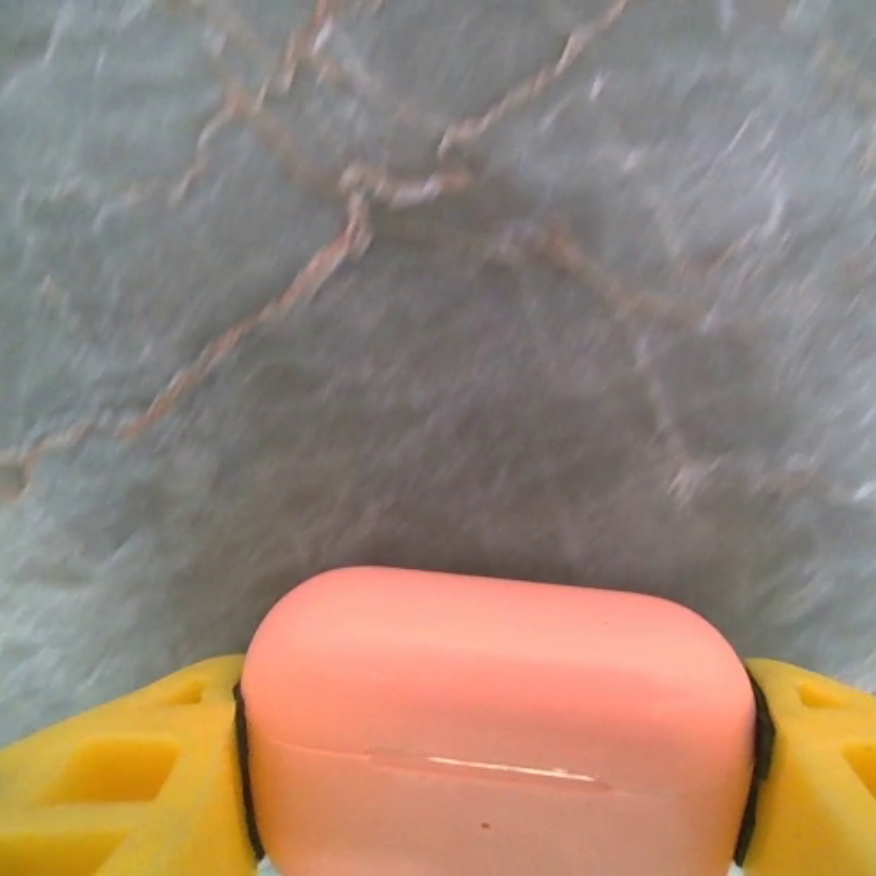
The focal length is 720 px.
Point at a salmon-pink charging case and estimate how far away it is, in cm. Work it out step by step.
Position in the image: (451, 725)
Edge pixels: (247, 721), (752, 721)
Size in pixels = 752 - 247 = 505 px
Actual size ~ 5.4 cm
Depth = focal length * actual size / size in pixels = 720 * 5.4 / 505 = 7.7 cm
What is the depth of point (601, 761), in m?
0.070
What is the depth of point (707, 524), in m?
0.095
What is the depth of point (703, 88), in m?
0.081
